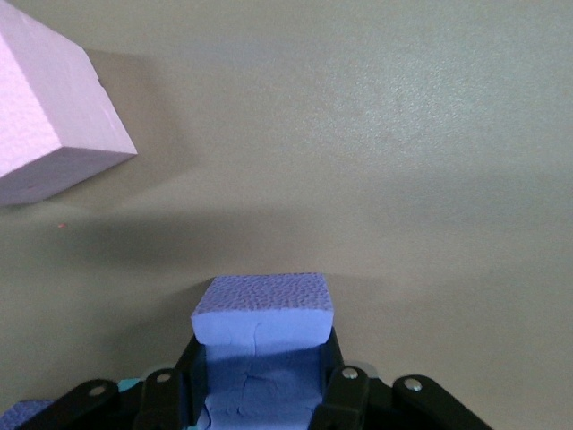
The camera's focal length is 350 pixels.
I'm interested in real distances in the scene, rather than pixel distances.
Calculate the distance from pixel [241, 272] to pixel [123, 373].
Approximately 9.3 cm.
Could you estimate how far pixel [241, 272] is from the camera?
That's 19.1 cm.
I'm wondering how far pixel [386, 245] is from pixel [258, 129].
I get 9.5 cm.
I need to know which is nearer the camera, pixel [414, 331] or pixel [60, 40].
Going with pixel [60, 40].
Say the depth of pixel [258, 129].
Depth: 18.3 cm.
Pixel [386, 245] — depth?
The depth is 19.4 cm.
